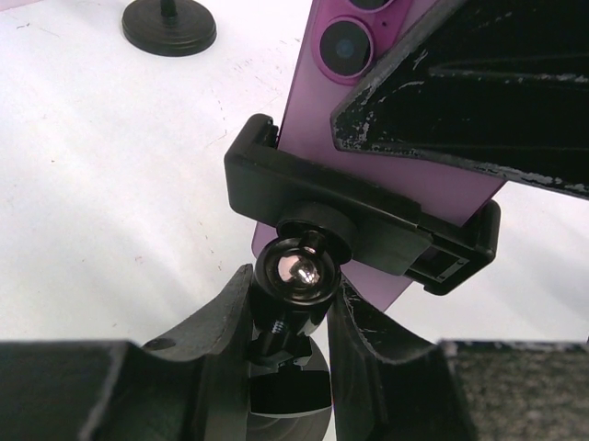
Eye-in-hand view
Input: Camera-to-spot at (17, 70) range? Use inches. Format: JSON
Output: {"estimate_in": 14.9}
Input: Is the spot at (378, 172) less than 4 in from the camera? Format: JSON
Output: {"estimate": false}
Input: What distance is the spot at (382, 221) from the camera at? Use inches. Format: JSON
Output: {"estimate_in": 4.8}
